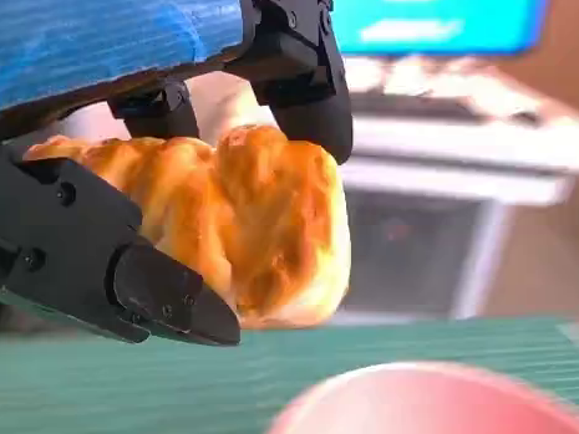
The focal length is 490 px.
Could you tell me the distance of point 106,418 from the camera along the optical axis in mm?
351

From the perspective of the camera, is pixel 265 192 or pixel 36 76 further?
pixel 265 192

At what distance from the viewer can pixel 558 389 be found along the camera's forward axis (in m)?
0.45

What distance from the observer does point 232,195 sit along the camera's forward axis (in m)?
0.14

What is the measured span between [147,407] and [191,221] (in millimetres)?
291

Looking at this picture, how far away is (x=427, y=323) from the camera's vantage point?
0.52 meters

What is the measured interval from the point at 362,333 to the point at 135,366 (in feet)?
0.71

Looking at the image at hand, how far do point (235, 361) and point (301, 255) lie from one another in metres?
0.32

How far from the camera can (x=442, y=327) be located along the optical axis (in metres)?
0.51

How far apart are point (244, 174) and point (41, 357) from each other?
1.140 feet

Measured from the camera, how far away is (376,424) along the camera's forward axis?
0.29 meters

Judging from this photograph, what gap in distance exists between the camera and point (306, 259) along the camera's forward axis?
132 millimetres

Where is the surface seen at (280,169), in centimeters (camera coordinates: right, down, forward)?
(-0.3, -1.3, 13.6)

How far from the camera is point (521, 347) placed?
502 millimetres

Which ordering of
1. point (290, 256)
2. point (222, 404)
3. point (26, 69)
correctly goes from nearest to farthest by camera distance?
point (26, 69), point (290, 256), point (222, 404)

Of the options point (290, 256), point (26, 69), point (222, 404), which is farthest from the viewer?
point (222, 404)

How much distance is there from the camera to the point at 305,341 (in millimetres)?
464

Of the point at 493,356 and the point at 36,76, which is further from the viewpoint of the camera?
the point at 493,356

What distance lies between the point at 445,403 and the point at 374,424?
4.3 centimetres

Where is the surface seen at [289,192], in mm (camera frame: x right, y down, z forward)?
(0, -7, 134)

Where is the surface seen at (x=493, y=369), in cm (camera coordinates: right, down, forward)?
(18.5, 13.9, 46.4)

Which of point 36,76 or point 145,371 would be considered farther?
point 145,371

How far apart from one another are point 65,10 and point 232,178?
82 mm
